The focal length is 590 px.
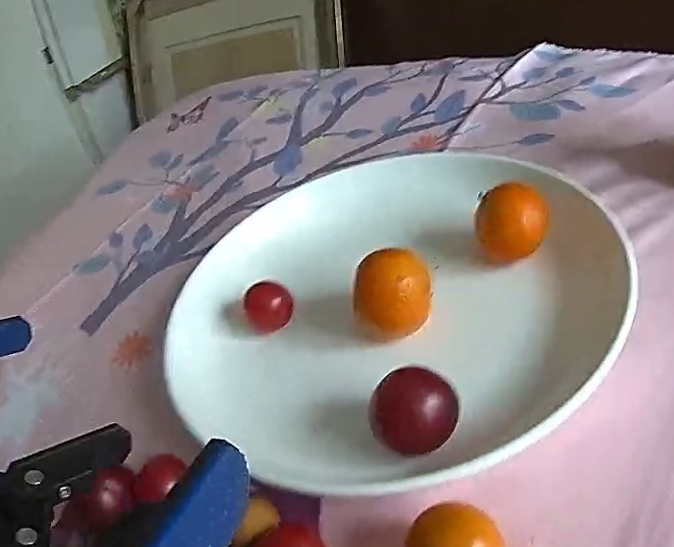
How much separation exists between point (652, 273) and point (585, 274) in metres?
0.047

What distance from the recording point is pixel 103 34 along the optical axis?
145.2 cm

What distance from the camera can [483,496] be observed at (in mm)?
235

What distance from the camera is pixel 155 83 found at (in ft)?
4.849

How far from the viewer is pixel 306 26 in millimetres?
1218

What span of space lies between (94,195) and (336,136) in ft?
0.894

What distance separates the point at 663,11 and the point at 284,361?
989 mm

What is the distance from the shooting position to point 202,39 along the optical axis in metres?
1.359

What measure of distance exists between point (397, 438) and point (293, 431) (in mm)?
68

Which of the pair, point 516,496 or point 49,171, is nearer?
point 516,496

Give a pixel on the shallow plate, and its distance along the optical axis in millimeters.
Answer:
[578, 383], 226 millimeters

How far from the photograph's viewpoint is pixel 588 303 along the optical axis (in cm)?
27.7

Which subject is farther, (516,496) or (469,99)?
(469,99)

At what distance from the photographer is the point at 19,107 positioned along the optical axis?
1297 millimetres

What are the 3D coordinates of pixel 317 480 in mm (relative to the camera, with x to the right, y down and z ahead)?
(-11, 85, 238)

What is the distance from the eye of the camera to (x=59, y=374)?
392 millimetres

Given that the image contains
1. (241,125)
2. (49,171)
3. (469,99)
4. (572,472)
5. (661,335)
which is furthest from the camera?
(49,171)

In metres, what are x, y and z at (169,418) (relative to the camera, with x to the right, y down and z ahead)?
(-0.100, 0.081, 0.327)
